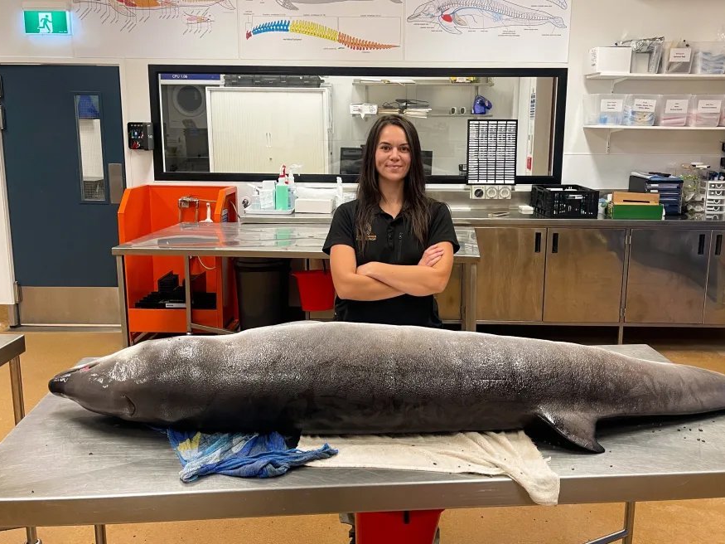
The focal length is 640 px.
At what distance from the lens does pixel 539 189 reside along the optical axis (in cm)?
469

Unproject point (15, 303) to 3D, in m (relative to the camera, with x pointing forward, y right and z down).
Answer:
(5.13, -2.77, 0.25)

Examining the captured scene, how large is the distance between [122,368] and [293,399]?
1.36 feet

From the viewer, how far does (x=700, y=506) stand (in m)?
2.68

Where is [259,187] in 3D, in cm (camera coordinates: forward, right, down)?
(480, -77, -63)

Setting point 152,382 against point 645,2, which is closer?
point 152,382

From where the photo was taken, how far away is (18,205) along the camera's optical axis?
16.6ft

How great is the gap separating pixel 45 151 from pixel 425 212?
387cm

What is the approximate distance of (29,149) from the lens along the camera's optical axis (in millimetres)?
4971

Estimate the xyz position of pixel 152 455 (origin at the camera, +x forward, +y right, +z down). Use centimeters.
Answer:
(145, -48, 42)

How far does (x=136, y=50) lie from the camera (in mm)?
4831

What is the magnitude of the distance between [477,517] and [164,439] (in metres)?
1.56

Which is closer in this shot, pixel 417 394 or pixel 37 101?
pixel 417 394

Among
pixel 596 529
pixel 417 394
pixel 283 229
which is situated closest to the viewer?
pixel 417 394

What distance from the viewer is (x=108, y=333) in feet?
16.5

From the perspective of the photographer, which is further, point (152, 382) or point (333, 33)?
point (333, 33)

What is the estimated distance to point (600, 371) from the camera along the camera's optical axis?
1544mm

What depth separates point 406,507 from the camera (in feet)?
4.44

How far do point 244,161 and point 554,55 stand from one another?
2.52 m

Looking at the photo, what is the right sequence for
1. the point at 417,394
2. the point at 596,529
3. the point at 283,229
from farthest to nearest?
1. the point at 283,229
2. the point at 596,529
3. the point at 417,394

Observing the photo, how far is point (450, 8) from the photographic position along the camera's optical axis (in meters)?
4.71

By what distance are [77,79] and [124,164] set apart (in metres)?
0.70

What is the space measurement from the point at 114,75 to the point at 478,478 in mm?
4541
